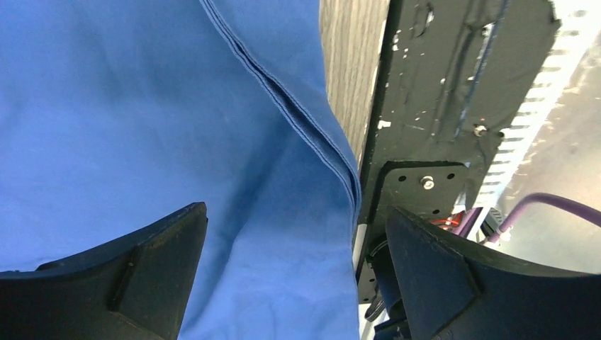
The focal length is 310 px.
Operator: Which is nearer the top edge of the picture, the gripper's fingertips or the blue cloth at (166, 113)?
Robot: The blue cloth at (166, 113)
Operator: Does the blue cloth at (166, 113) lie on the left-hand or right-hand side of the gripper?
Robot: Left
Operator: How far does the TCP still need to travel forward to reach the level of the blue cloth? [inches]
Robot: 2.7 inches
